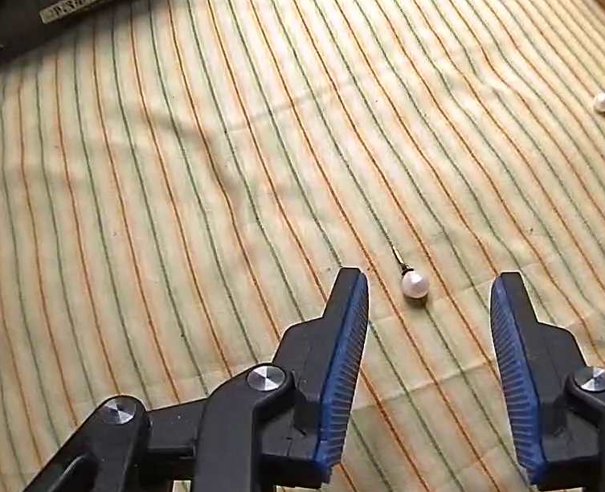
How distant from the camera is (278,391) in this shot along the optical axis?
79mm

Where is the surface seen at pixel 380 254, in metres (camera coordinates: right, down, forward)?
(0.026, 0.003, 0.163)

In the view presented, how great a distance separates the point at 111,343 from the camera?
151 mm

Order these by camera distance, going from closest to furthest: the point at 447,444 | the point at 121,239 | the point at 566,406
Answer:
1. the point at 566,406
2. the point at 447,444
3. the point at 121,239

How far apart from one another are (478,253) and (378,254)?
35 millimetres

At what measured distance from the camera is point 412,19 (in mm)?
206

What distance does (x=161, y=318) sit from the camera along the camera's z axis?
154 millimetres

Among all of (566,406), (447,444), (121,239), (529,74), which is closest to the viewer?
(566,406)

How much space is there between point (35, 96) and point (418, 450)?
0.197 meters

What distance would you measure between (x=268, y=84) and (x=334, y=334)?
0.125 meters

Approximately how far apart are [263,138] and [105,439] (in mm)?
132

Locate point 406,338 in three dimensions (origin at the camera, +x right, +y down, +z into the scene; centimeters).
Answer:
(3.2, 3.0, 15.3)

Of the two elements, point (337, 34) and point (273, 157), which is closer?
point (273, 157)

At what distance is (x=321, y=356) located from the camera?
3.47 inches

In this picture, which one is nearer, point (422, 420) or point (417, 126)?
point (422, 420)

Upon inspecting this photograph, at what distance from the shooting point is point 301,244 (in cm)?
16.4

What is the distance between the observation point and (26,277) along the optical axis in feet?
0.516

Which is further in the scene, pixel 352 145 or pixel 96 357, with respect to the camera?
pixel 352 145

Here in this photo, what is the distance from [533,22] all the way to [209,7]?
0.524 feet

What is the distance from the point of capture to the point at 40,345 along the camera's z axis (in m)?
0.149

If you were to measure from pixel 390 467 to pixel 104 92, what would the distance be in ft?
0.564

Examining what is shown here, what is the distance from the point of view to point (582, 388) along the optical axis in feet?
0.227

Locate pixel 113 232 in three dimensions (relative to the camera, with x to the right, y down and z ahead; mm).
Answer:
(-67, -2, 165)
